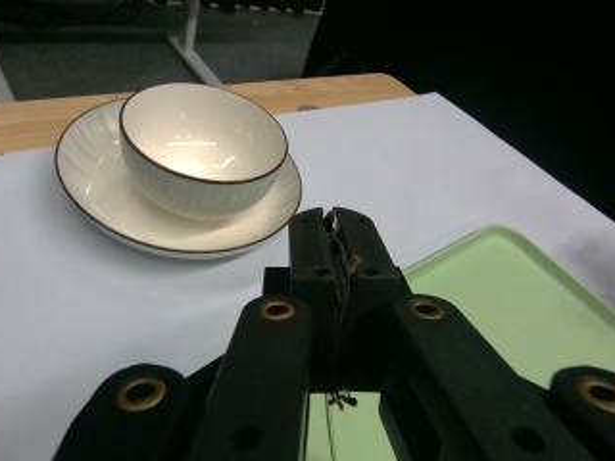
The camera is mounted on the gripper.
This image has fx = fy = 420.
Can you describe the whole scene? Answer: A cream bowl sits on a matching plate on a wooden table with a white covering. A light green tray lies to the right, partly behind a black gripper that reaches in from the bottom of the view. The background is dark, with part of a pale metal leg visible on the floor.
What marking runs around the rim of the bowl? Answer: A thin dark brown line
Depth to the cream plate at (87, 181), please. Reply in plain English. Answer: It's 0.29 m away.
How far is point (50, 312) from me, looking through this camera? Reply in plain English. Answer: 0.23 m or so.
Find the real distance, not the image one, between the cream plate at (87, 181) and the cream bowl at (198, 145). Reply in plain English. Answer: Just about 0.09 m.
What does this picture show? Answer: A black gripper is held over a white-covered table with a cream bowl on a plate and a light green tray.
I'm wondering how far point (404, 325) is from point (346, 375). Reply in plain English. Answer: Just about 0.02 m.
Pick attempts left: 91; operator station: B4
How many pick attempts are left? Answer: There are 91 pick attempts left.
